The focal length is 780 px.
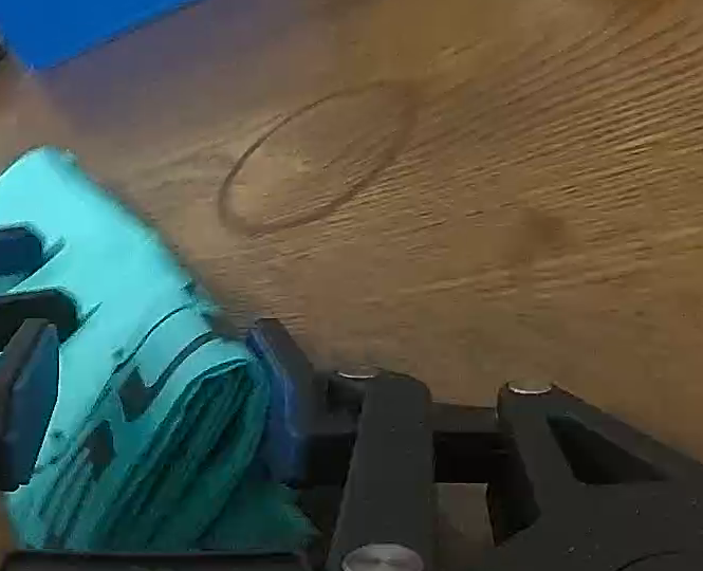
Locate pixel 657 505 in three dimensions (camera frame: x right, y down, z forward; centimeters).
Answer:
(3.0, 2.2, 7.0)

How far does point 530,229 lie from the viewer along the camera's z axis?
213 mm

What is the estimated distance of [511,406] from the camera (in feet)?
0.314

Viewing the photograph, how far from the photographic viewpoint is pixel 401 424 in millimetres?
91

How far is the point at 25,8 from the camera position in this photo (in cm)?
59.0

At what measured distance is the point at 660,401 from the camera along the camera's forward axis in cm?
15.5

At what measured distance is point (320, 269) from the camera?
0.799 feet

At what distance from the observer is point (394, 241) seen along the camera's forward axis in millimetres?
237

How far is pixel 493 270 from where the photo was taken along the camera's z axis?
208 mm

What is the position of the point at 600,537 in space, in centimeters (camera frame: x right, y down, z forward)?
(2.3, 2.3, 6.6)

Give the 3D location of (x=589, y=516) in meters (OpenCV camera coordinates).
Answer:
(0.023, 0.021, 0.069)

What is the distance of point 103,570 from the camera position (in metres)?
0.059
